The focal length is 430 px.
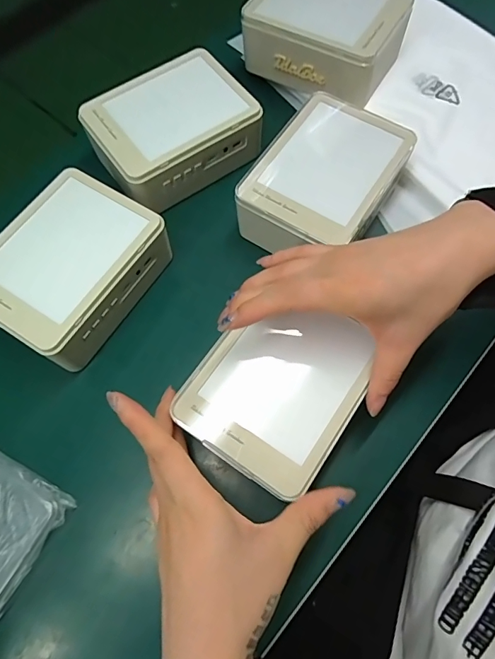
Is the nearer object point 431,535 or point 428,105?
point 431,535

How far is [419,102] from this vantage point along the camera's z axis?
0.437 m

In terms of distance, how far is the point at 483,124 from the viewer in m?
0.429

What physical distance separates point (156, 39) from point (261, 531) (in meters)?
0.589

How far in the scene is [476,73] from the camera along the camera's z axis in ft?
1.456

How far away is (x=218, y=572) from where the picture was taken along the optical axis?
0.216 metres

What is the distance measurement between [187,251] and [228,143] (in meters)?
0.105

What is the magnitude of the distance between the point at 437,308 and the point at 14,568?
1.070 ft

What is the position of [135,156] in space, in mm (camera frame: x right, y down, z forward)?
(-94, -145, 366)

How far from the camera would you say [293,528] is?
23.6 cm

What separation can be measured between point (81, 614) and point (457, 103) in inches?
21.98

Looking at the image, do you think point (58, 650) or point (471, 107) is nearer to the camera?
point (58, 650)

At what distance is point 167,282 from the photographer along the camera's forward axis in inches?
14.96

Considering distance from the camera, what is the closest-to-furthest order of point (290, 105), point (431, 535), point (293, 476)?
point (293, 476), point (431, 535), point (290, 105)

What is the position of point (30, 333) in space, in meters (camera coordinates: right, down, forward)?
(-0.155, 0.003, 0.308)

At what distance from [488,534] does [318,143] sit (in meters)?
0.661

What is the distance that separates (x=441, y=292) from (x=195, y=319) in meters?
0.200

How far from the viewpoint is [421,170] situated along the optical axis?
40.0 centimetres

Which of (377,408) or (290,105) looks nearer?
(377,408)

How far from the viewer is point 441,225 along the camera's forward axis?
26.0 cm

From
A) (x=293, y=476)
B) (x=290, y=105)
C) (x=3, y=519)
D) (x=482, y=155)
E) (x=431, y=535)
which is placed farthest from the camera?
(x=290, y=105)

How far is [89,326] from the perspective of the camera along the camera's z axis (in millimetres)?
331

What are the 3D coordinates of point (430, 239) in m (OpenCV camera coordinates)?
(0.110, -0.054, 0.257)
